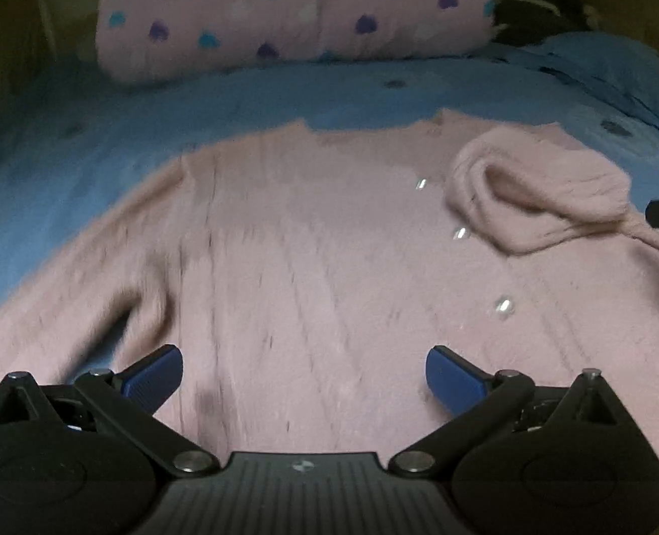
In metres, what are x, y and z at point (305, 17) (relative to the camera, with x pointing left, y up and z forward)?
(0.039, 0.471, 0.598)

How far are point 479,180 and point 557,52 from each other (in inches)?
28.44

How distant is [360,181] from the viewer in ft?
1.01

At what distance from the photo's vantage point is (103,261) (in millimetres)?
248

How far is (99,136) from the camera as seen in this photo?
0.50 m

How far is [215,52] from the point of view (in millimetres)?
635

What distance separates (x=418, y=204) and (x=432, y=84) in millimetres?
398

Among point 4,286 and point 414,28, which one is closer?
point 4,286

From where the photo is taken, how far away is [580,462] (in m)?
0.05

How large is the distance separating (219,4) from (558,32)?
38.75 inches

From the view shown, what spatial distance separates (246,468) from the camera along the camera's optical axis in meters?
0.06

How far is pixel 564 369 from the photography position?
164mm

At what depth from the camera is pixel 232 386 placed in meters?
0.18

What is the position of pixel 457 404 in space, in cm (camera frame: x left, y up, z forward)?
(-4.3, -4.6, 11.5)

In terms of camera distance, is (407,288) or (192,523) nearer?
(192,523)

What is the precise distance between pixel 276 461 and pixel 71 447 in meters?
0.04

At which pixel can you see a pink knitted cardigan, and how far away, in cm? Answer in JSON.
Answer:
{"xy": [296, 258], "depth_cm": 24.3}

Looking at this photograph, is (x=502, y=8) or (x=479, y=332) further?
(x=502, y=8)

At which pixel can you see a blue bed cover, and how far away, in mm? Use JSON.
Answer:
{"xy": [54, 147], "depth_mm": 503}
